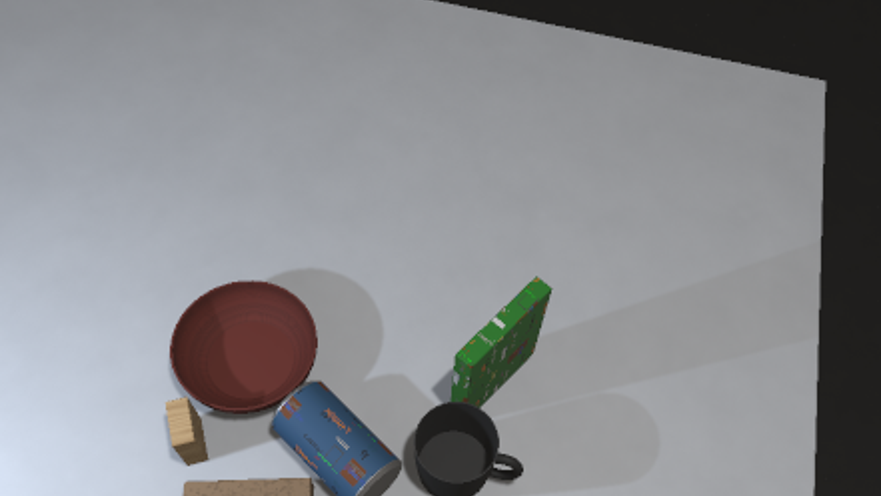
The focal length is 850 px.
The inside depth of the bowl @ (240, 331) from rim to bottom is 4.0 cm.
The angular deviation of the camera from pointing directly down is 32°.
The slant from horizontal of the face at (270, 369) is 0°.
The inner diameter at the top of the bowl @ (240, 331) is 14.1 cm.
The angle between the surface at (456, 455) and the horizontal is 0°.
